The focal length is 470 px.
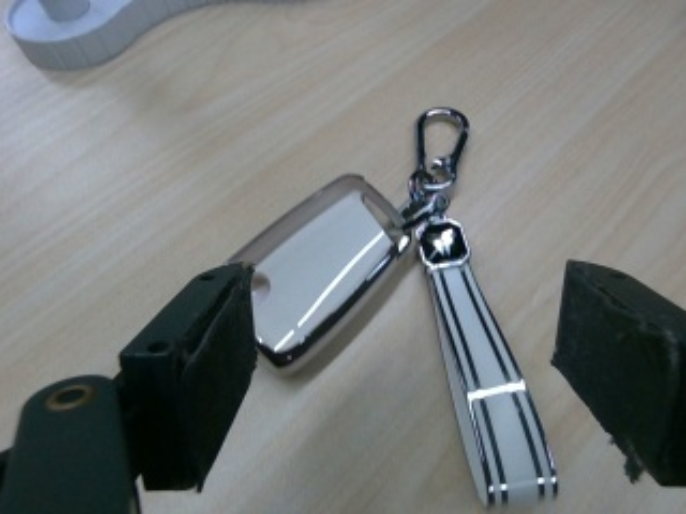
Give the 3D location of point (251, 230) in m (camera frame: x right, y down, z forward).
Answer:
(-0.034, -0.010, 0.179)

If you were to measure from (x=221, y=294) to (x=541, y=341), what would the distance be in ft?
0.353

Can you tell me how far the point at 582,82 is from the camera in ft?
0.673

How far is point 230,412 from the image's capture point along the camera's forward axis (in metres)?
0.085

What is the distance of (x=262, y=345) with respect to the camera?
0.142 m

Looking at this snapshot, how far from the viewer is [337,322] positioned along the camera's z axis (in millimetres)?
146

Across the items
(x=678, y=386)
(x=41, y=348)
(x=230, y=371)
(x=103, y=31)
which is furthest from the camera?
(x=103, y=31)

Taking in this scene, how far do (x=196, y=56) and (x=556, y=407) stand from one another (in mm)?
222

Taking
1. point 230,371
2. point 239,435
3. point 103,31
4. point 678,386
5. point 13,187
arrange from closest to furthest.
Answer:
point 678,386
point 230,371
point 239,435
point 13,187
point 103,31

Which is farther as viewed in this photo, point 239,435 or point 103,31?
point 103,31

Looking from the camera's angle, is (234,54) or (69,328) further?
(234,54)

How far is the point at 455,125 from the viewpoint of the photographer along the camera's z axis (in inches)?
7.79

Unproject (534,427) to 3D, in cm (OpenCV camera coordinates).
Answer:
(4.9, 4.4, 11.6)

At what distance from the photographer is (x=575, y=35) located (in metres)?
0.222

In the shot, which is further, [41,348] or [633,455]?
[41,348]

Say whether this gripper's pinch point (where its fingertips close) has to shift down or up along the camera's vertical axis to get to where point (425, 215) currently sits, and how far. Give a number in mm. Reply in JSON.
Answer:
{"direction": "up", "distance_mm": 23}

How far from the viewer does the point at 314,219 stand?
16.4 cm

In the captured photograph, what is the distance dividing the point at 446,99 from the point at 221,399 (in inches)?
6.72

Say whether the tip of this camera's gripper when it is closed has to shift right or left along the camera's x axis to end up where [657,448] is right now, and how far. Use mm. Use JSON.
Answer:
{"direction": "right", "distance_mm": 31}

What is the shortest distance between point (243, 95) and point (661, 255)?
0.185m

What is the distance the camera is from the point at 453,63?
0.218 m

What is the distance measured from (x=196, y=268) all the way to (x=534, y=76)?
0.560 ft

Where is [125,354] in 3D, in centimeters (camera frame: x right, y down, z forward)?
(-3.0, 1.4, 6.7)

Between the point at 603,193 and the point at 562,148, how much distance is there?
26 millimetres

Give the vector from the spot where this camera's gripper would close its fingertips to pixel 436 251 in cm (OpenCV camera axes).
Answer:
(1.5, -0.9, 4.5)

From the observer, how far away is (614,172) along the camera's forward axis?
17.8 cm

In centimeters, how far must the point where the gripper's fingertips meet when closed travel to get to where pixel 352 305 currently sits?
3.9
